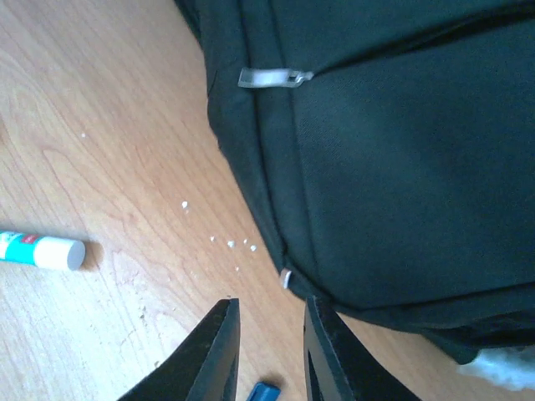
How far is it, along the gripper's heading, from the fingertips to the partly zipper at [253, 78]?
9.7 cm.

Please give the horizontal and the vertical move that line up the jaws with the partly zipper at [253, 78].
Left by 1.0 cm and up by 5.6 cm.

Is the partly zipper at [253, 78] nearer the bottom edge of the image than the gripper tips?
No.

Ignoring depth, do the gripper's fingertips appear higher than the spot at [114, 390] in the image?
Yes.

